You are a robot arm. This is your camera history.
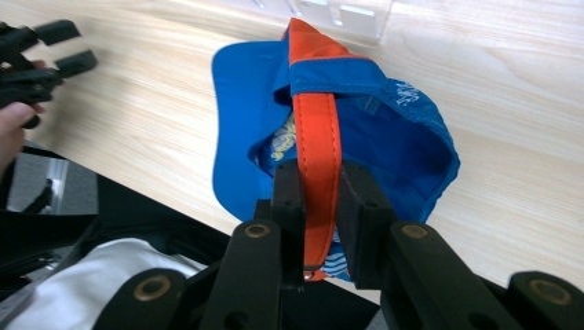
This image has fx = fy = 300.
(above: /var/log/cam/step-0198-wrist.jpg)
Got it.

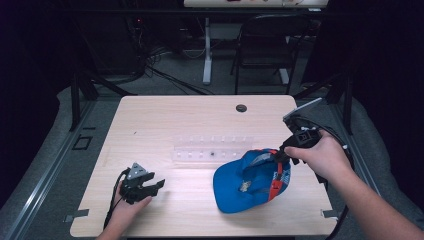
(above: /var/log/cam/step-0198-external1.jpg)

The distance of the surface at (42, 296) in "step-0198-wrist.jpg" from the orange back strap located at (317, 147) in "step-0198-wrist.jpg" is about 0.411 metres.
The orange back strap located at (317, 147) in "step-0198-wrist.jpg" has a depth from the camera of 0.109 metres.
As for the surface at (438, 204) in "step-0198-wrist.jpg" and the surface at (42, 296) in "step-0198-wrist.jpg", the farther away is the surface at (42, 296) in "step-0198-wrist.jpg".
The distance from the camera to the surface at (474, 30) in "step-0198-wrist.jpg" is 0.252 metres.
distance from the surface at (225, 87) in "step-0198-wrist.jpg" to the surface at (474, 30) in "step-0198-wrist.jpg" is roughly 0.227 metres
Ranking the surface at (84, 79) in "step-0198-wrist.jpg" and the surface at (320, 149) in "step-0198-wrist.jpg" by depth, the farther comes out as the surface at (84, 79) in "step-0198-wrist.jpg".
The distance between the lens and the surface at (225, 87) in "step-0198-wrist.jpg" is 0.294 metres.
